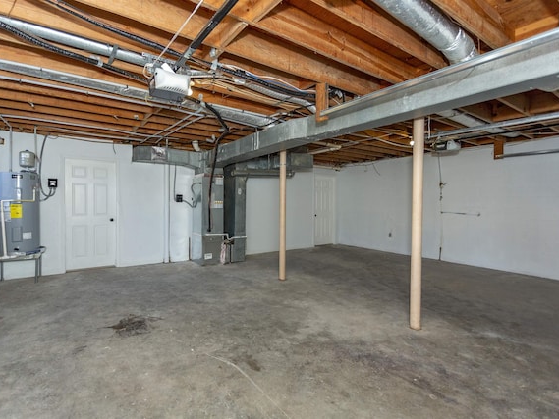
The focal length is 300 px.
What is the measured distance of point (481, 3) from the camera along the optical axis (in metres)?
1.86

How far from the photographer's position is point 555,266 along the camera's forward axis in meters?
5.04

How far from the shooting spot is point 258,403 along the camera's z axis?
1.85m

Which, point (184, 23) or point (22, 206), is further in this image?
point (22, 206)

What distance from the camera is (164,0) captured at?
5.94ft

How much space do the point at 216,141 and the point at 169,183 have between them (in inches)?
61.6

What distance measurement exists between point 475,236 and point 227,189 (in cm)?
505

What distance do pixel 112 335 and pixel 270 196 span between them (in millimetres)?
5088

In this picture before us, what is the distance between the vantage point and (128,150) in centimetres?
550

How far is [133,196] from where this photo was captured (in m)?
5.59

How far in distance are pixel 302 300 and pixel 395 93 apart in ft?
8.39

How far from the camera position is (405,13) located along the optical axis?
1.59 meters

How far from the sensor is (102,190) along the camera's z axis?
17.5 ft

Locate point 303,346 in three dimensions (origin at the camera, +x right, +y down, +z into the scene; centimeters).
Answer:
(20, 119, 257)

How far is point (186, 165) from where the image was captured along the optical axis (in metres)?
5.91

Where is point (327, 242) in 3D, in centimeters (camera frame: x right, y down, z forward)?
(139, 97, 868)

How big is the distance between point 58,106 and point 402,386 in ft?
14.3

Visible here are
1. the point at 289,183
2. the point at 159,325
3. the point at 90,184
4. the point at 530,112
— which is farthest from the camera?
the point at 289,183

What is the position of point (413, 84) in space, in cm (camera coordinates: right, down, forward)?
(102, -95, 230)

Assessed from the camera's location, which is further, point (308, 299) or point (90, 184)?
point (90, 184)

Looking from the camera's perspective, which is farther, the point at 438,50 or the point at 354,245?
the point at 354,245

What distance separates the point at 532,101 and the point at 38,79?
531cm

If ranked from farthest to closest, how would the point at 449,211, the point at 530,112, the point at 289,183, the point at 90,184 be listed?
the point at 289,183, the point at 449,211, the point at 90,184, the point at 530,112
